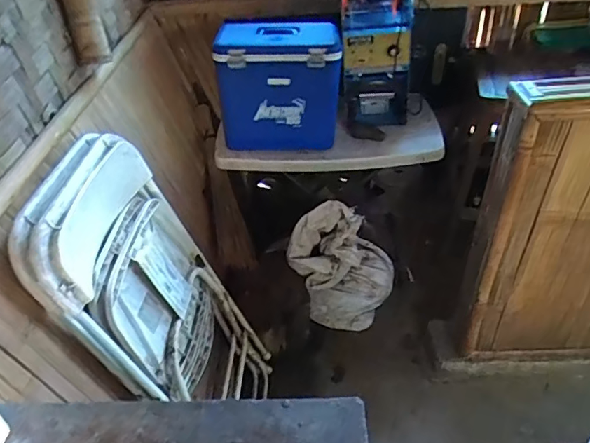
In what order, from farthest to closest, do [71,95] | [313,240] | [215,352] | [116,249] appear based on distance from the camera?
[313,240] > [215,352] > [71,95] > [116,249]

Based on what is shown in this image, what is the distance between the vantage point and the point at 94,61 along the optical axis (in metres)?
1.205

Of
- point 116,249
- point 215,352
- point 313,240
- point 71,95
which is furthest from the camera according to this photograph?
point 313,240

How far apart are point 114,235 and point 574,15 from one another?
84.34 inches

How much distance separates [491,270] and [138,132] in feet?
3.502

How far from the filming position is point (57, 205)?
2.821 ft

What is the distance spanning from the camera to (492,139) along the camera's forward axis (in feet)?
7.853

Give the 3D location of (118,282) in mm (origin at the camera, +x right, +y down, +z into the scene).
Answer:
(-345, 120, 952)

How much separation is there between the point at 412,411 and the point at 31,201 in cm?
125.0

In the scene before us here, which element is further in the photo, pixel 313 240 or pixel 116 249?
pixel 313 240

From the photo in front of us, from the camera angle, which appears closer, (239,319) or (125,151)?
(125,151)

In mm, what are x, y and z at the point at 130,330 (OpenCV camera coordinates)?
(-326, 216, 964)

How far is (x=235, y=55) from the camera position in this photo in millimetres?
1392

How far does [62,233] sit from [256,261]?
923mm

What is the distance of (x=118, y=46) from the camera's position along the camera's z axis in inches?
56.60

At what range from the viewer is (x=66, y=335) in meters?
0.899

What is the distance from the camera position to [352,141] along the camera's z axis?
1.618 m

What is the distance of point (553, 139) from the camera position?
1.024m

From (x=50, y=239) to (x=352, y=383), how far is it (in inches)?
43.34

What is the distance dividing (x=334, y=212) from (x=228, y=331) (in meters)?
0.507

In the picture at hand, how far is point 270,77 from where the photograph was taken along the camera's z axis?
1.412 metres

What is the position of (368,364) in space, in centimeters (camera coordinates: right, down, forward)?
(24.9, 48.5, 165.4)

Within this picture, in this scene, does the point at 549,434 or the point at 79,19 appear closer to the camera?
the point at 79,19
